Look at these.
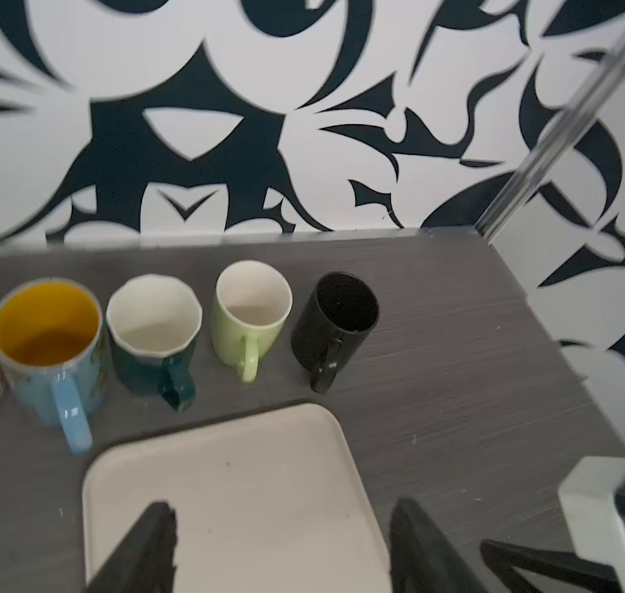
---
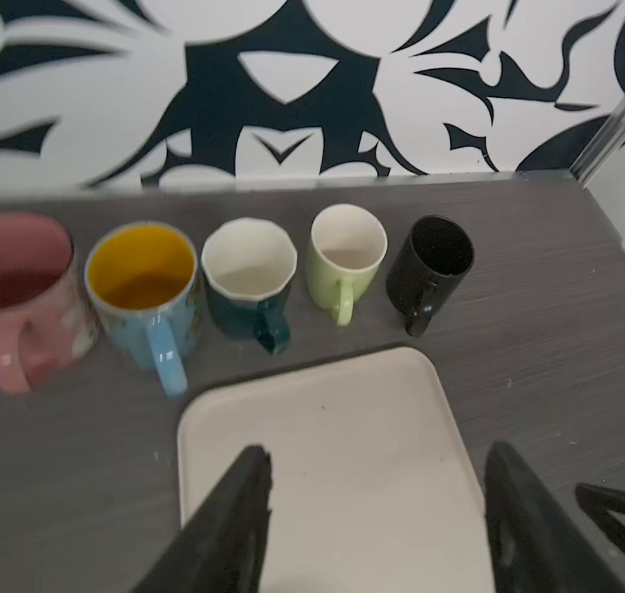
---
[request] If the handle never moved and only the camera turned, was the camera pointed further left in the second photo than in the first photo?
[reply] yes
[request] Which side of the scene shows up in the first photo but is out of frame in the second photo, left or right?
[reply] right
